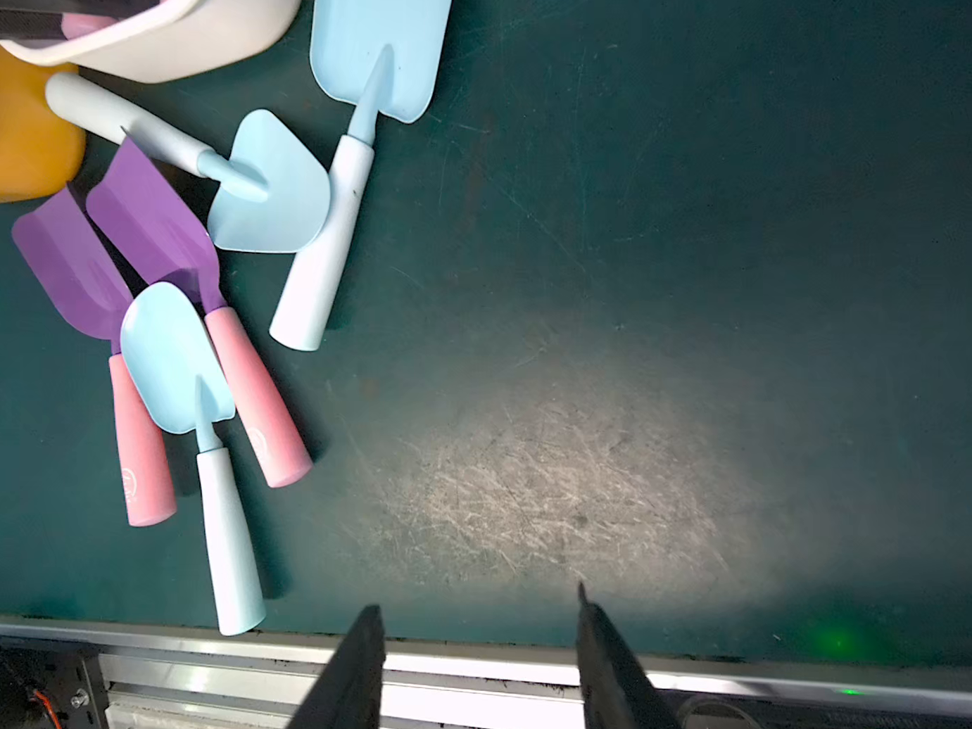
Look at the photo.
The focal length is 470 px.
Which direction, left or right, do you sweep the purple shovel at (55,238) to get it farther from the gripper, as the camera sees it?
Left

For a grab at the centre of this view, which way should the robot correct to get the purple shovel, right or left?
Left

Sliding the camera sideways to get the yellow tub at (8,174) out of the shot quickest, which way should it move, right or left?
Right

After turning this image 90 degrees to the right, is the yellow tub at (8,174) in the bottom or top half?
Top

